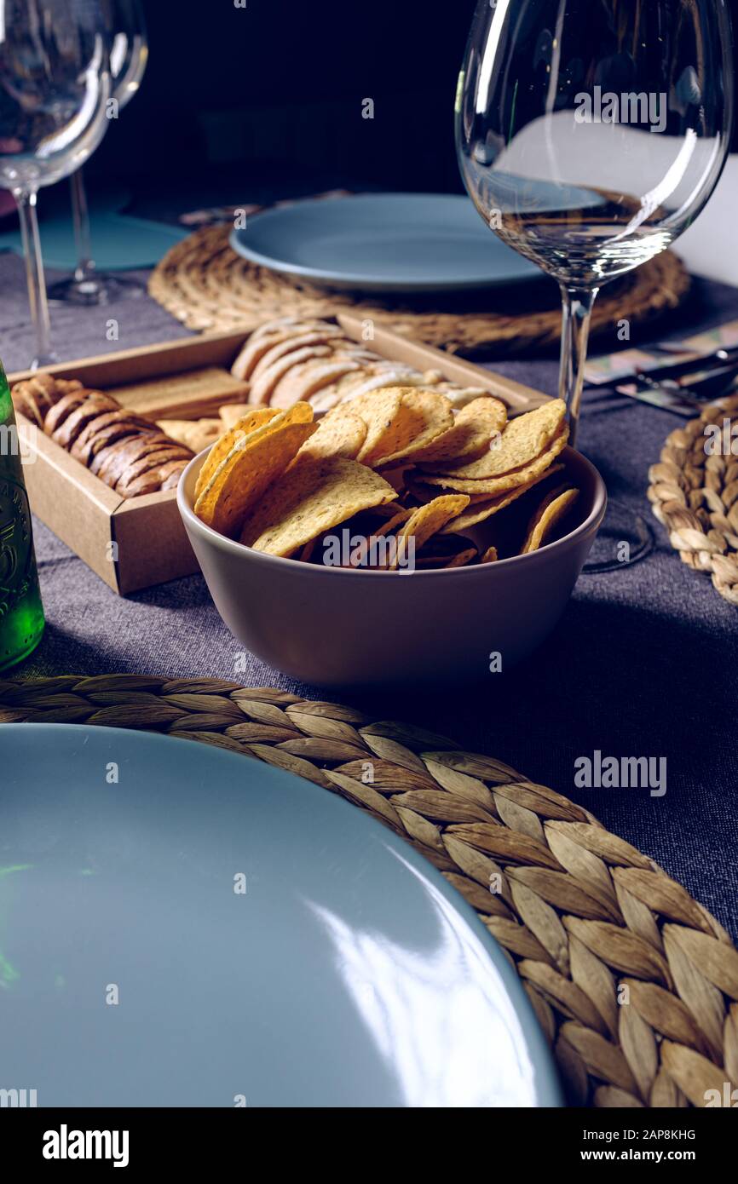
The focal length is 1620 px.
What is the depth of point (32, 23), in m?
0.94
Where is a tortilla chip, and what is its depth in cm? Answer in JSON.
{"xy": [312, 503], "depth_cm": 65.1}
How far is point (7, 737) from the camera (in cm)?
60.2
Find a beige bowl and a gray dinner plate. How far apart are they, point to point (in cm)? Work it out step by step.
Beige bowl: pixel (394, 604), depth ≈ 63.0 cm
Gray dinner plate: pixel (383, 243), depth ≈ 117.3 cm
Gap across the image ≈ 25.7 cm
Depth gap = 117.3 - 63.0 = 54.3 cm
Straight-line distance = √(gap across the image² + depth gap²) = √(25.7² + 54.3²) = 60.1 cm
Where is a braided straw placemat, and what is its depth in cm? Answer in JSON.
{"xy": [433, 316], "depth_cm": 103.5}
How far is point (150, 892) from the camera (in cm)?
57.5
